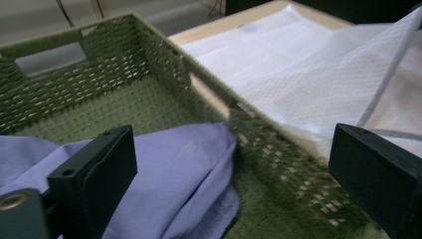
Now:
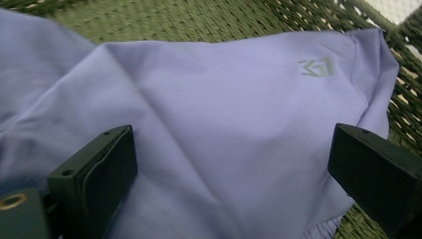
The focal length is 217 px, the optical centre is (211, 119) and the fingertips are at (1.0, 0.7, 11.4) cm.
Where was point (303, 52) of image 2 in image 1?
[187, 138]
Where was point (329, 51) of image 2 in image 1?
[200, 136]
